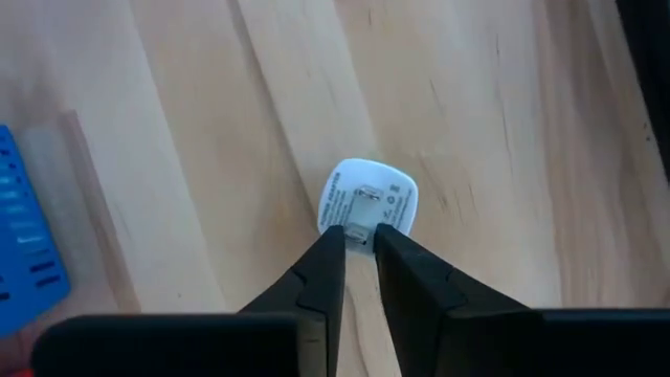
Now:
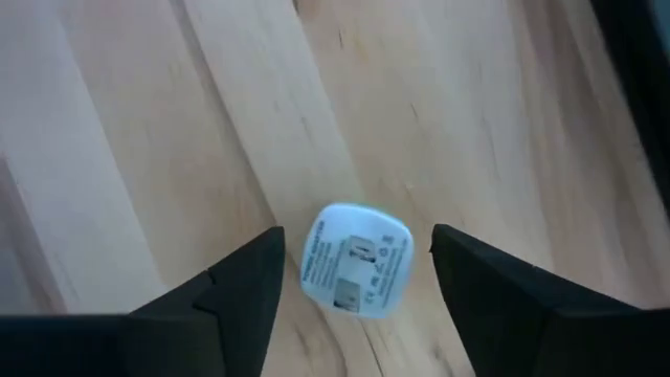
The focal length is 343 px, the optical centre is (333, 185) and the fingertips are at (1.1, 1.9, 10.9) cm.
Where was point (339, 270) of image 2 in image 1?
[352, 215]
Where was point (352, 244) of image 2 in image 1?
[364, 192]
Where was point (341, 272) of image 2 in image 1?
[354, 217]
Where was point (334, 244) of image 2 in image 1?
[348, 192]
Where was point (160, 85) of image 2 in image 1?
[207, 53]
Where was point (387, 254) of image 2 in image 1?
[394, 202]
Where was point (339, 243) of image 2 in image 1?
[353, 191]
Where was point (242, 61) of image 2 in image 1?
[280, 33]
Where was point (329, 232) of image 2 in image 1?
[344, 182]
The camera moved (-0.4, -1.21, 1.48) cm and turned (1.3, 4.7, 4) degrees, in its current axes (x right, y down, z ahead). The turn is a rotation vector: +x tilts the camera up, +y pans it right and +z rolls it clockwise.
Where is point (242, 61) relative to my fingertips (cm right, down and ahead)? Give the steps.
Match in image 1: (280, 33)
Lens distortion: small
With the camera's turn undone = (280, 33) rotated by (-1.3, -4.7, -4) degrees = (241, 45)
Disparity in y = 45 - 61 = -16 px
Pixels from centre = 45 - 185 = -140 px
Depth = (focal length * move down - pixels from centre * move ahead) / disparity = (343 * (-1.21) - (-140) * 1.48) / (-16) = (-415.03 - (-207.2)) / (-16) = -207.83 / (-16) = 13.0 cm
Right of the camera = (x - centre x) * depth / focal length = (242 - 333) * 13.0 / 343 = -3.4 cm
Down from the camera = (y - centre y) * depth / focal length = (61 - 185) * 13.0 / 343 = -4.7 cm
From the fingertips = (right, down, depth) - fingertips = (-3.4, -4.7, 13.0) - (1.1, 1.9, 10.9) = (-4.5, -6.6, 2.1) cm
Would the fingertips close on that exact spot? no
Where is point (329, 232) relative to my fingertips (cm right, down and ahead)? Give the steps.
Match in image 1: (344, 182)
Lens distortion: small
With the camera's turn undone = (344, 182) rotated by (-1.3, -4.7, -4) degrees = (316, 190)
Disparity in y = 190 - 232 = -42 px
Pixels from centre = 190 - 185 = 5 px
Depth = (focal length * move down - pixels from centre * move ahead) / disparity = (343 * (-1.21) - 5 * 1.48) / (-42) = (-415.03 - 7.4) / (-42) = -422.43 / (-42) = 10.1 cm
Right of the camera = (x - centre x) * depth / focal length = (329 - 333) * 10.1 / 343 = -0.1 cm
Down from the camera = (y - centre y) * depth / focal length = (232 - 185) * 10.1 / 343 = 1.4 cm
From the fingertips = (right, down, depth) - fingertips = (-0.1, 1.4, 10.1) - (1.1, 1.9, 10.9) = (-1.2, -0.5, -0.8) cm
Would the fingertips close on that exact spot? yes
